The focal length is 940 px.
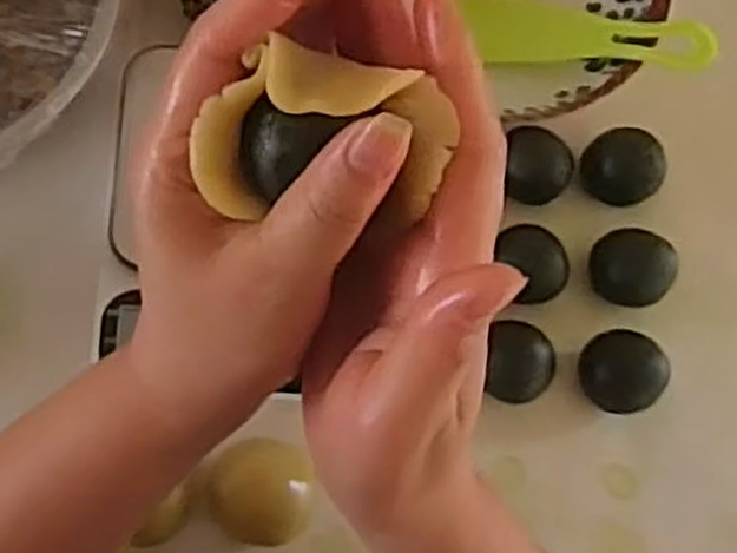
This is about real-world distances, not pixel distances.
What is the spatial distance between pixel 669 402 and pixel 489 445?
0.305 feet

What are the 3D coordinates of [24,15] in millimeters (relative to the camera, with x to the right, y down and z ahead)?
(-172, -130, 448)

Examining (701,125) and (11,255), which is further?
(701,125)

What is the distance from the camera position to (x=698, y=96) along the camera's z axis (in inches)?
21.02

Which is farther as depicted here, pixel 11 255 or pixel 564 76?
pixel 564 76

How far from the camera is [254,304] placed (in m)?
0.256

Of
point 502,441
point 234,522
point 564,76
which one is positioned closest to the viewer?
point 234,522

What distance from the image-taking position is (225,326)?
26.2 centimetres

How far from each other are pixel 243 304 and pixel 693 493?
11.95 inches

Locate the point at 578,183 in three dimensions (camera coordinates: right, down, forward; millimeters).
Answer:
(109, -50, 517)

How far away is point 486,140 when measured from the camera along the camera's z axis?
0.247 metres

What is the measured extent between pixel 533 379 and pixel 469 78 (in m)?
0.240

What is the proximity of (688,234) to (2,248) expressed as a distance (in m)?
0.358

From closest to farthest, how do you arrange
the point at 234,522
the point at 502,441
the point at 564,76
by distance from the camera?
1. the point at 234,522
2. the point at 502,441
3. the point at 564,76

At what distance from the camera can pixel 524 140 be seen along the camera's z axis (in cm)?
49.5

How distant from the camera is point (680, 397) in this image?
0.485 meters

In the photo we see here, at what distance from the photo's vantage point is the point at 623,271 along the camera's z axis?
0.481 meters

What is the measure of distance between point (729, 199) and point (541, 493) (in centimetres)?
18.9

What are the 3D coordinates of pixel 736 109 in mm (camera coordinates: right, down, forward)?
(196, -91, 537)

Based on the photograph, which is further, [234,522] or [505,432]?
[505,432]

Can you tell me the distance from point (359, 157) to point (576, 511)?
29.2 cm

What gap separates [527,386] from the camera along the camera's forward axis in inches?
17.98

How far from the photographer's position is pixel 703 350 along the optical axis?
497mm
